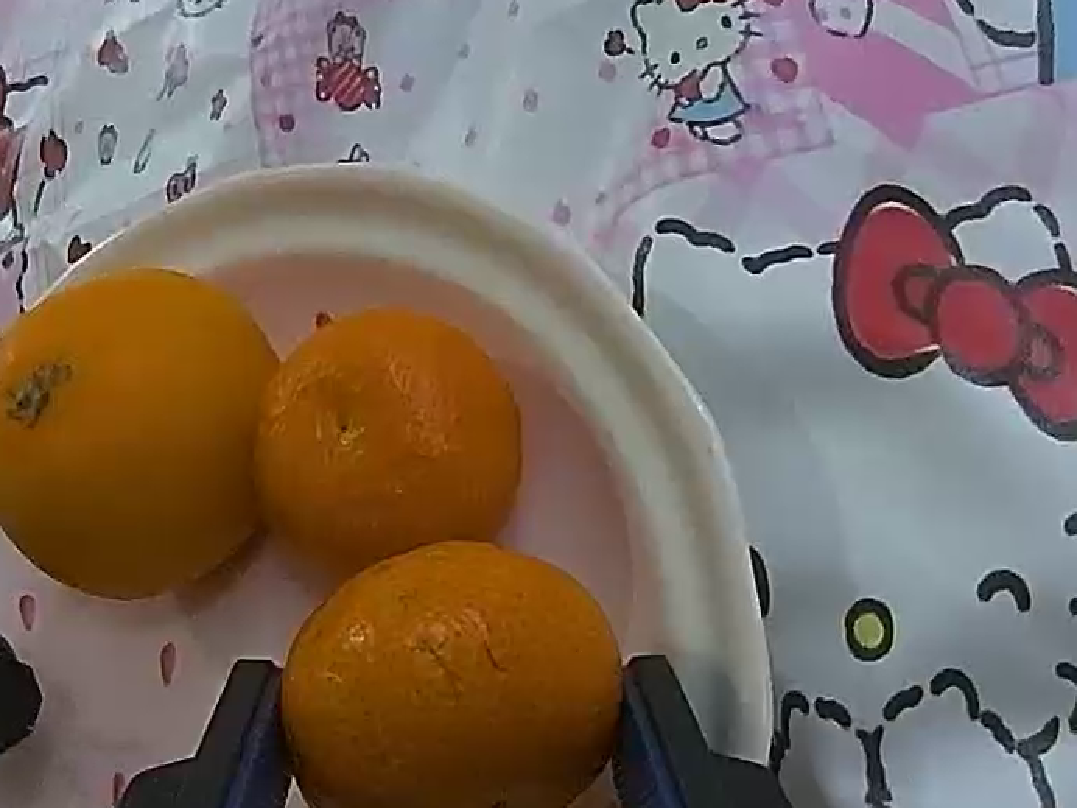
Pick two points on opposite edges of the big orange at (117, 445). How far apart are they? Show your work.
True size ≈ 5.9 cm
Edge pixels: (101, 595), (136, 271)
Size in the image = √((136 − 101)² + (595 − 271)²) = 326 px
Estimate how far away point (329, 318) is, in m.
0.178
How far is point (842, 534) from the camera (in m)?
0.120
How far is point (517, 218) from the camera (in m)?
0.149
